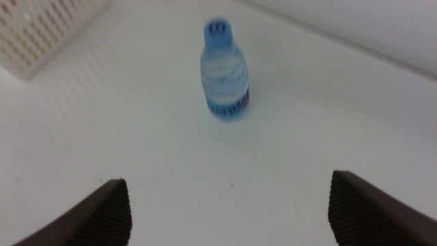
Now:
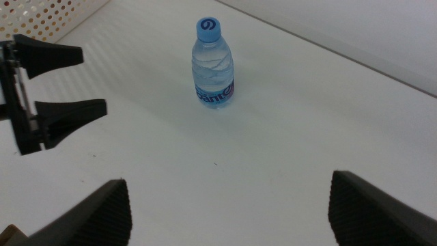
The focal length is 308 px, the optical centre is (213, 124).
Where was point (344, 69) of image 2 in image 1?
[373, 68]
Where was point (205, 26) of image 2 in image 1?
[214, 30]
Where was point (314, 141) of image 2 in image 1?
[342, 154]
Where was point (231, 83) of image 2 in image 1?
[246, 92]
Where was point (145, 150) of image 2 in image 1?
[152, 169]
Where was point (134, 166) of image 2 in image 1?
[141, 187]
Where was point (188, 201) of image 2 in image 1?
[201, 227]
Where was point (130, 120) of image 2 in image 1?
[135, 135]
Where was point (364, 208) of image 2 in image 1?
on the gripper
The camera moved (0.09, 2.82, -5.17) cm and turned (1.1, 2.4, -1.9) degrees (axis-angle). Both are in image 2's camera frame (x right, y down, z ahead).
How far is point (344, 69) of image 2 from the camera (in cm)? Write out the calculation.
In image 1: (373, 68)
Lens distortion: small
With the camera's turn undone = (373, 68) rotated by (-1.1, -2.4, 1.9) degrees = (358, 80)
Parallax in x = 358 - 344 = 14 px
Pixels from centre = 358 - 213 = 145 px
Depth = (focal length * move right - pixels from centre * move ahead) / parallax = (308 * 0.09 - 145 * (-5.17)) / 14 = (27.72 - (-749.65)) / 14 = 777.37 / 14 = 55.5 cm
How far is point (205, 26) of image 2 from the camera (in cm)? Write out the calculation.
In image 1: (214, 30)
Lens distortion: small
With the camera's turn undone = (214, 30) rotated by (-1.1, -2.4, 1.9) degrees = (204, 36)
Parallax in y = 36 - 26 = 10 px
Pixels from centre = 36 - 124 = -88 px
Depth = (focal length * move down - pixels from centre * move ahead) / parallax = (308 * 2.82 - (-88) * (-5.17)) / 10 = (868.56 - 454.96) / 10 = 413.6 / 10 = 41.4 cm
